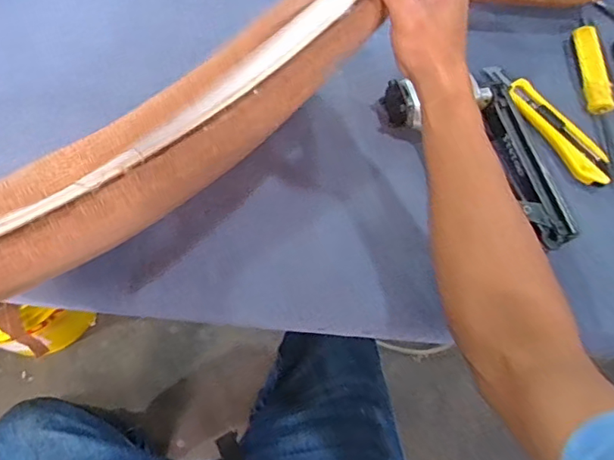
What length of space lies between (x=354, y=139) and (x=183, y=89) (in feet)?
0.965

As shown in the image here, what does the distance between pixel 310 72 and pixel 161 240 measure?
228mm

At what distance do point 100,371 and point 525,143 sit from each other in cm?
99.5

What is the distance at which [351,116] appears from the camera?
21.91 inches

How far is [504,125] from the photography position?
1.819 feet

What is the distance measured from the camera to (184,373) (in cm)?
112.8

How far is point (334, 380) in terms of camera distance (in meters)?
0.681

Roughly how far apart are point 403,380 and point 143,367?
563 mm

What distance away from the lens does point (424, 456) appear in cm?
116.3

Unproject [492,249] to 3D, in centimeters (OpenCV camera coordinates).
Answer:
(13.2, 1.1, 39.7)

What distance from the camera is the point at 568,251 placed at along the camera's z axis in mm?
522

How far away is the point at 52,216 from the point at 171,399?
92.4cm

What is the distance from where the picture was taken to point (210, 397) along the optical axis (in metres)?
1.122

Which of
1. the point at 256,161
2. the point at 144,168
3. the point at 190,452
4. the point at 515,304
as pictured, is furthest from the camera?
the point at 190,452

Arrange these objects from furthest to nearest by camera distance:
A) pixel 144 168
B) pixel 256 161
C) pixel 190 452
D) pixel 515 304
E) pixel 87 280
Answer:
pixel 190 452, pixel 256 161, pixel 87 280, pixel 515 304, pixel 144 168

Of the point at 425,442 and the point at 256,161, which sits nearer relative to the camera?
the point at 256,161

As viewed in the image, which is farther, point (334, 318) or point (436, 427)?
point (436, 427)

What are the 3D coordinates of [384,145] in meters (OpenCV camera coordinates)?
(0.080, -0.092, 0.551)

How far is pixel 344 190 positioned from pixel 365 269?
3.27 inches

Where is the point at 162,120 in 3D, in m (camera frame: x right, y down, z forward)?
(-0.083, -0.062, 0.274)

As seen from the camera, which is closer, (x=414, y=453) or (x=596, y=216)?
(x=596, y=216)

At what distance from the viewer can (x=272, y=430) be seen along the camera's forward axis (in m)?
0.643

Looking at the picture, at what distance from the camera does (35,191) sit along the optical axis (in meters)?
0.246
